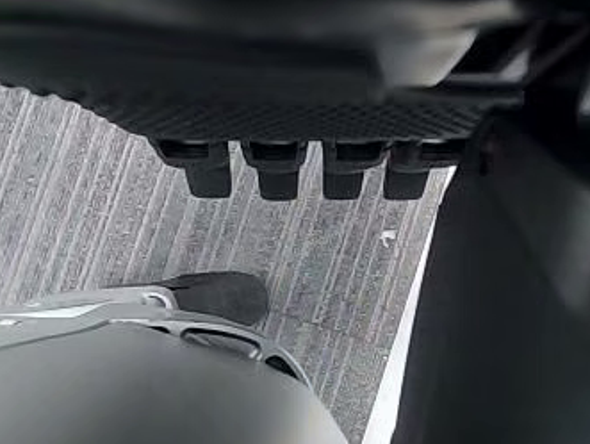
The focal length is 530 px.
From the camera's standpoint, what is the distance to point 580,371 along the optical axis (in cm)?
4.4

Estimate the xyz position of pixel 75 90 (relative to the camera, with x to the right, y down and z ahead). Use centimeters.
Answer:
(-2.7, -1.6, 6.9)

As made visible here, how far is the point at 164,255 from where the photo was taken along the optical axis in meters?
0.61

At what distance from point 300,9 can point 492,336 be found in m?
0.04

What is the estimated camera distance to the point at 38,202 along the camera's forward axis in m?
0.61

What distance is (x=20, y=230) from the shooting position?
1.986 ft

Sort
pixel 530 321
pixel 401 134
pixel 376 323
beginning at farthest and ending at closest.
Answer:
pixel 376 323
pixel 401 134
pixel 530 321

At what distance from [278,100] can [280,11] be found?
0.02m

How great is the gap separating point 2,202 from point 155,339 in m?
0.59

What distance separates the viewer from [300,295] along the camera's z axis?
0.60 m

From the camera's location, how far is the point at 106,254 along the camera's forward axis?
0.61 meters

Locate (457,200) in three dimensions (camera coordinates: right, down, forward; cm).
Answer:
(1.9, -0.2, 6.1)

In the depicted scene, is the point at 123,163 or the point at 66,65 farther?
the point at 123,163

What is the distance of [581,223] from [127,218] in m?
0.61

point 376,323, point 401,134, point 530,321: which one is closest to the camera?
point 530,321

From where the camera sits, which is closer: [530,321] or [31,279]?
[530,321]

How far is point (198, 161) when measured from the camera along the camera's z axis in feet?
0.41

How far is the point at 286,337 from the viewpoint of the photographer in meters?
0.59

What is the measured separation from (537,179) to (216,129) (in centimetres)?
5.3

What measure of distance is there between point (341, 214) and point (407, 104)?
54.1cm

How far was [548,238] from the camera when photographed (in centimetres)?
4.7

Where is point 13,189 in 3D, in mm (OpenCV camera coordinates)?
(-317, -34, 610)

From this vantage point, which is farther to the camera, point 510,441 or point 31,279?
point 31,279
